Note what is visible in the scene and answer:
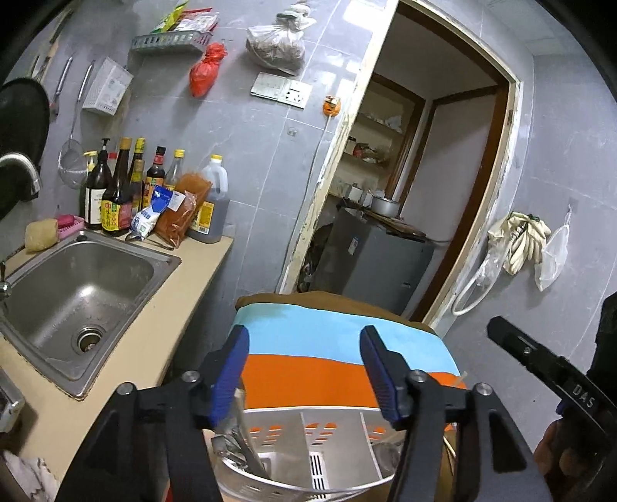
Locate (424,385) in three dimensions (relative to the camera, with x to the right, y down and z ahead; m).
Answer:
(0.042, 0.041, 0.068)

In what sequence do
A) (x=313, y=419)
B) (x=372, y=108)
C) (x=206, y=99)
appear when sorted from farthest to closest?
(x=372, y=108)
(x=206, y=99)
(x=313, y=419)

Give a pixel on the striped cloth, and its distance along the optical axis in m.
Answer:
[339, 340], 0.442 m

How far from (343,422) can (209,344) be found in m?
0.880

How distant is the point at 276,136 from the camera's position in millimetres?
630

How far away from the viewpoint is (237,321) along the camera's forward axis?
0.434m

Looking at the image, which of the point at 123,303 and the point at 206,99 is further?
the point at 206,99

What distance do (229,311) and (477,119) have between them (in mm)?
1790

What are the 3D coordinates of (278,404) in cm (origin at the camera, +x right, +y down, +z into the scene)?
(-3.5, 18.3, 28.3)

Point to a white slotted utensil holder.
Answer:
(308, 455)

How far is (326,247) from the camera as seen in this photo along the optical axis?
1.694 metres

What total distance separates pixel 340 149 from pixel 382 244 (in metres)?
0.647

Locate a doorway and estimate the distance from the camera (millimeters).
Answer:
[417, 185], 1665 millimeters

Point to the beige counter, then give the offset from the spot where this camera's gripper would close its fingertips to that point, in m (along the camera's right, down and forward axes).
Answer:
(185, 293), offset (-0.237, 0.014, 0.297)

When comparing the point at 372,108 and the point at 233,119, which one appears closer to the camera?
the point at 233,119

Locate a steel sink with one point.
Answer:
(77, 285)

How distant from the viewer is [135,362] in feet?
0.812

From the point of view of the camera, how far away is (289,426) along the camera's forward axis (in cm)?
17.4

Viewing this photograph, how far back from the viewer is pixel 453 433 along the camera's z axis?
0.285 metres

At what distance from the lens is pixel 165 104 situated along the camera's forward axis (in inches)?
20.87

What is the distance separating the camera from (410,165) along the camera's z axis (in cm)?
175.7

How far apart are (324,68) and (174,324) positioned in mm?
786
